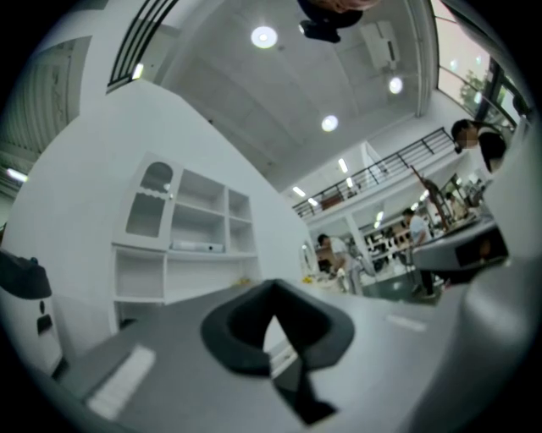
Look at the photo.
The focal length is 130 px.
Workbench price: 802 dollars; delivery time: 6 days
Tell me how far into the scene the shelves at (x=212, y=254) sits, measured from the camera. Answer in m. 0.75 m
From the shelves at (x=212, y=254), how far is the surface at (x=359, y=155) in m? 6.62 m
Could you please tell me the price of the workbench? The price of the workbench is 802 dollars.
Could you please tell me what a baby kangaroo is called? A joey.
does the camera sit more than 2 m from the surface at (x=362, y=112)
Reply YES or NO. YES
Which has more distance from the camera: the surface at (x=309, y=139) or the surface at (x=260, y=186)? the surface at (x=309, y=139)
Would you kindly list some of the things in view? I can see a gripper, a grey surface, a white shelving unit, a railing, ceiling lights and several people.
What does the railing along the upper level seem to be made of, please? The railing seems to be made of metal.
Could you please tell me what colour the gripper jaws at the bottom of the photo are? Black or dark grey.
